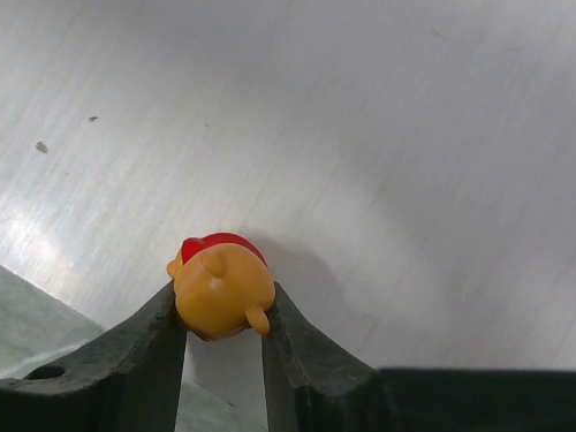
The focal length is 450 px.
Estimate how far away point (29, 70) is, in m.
0.16
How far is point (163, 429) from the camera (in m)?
0.10
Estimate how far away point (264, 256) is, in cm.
15.4
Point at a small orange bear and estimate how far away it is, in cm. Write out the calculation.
Location: (224, 282)
Edge pixels: (174, 290), (273, 281)
Size in the image = √((273 - 174)² + (290 - 281)²) = 99 px
Actual size ≈ 2.6 cm
Distance from the camera = focal length · actual size / size in the image = 450 · 2.6 / 99 = 11.8 cm
